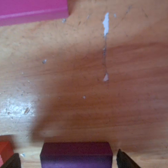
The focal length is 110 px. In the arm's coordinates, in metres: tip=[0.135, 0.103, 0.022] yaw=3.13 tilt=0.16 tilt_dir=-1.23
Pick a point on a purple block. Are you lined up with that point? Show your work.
Purple block: pixel (76, 164)
Where the gripper would land: (69, 159)
Offset right in the image ≈ 0.005 m
Offset up in the image ≈ -0.001 m
Image right, in the arm's axes = (cos(yaw), sin(yaw)) = (cos(3.13), sin(3.13)) = (-1.000, 0.012)
Image up, in the arm's axes = (-sin(yaw), cos(yaw)) = (-0.012, -1.000)
Move = offset right × image right + offset up × image up = 0.005 × (-1.000, 0.012) + (-0.001) × (-0.012, -1.000) = (-0.005, 0.001) m
Goal = tip + move = (0.135, 0.103) + (-0.005, 0.001) = (0.130, 0.104) m
Length of the move = √((-0.005)² + 0.001²) = 0.005 m
Lined up (within 0.02 m)? 0.005 < 0.02, so yes
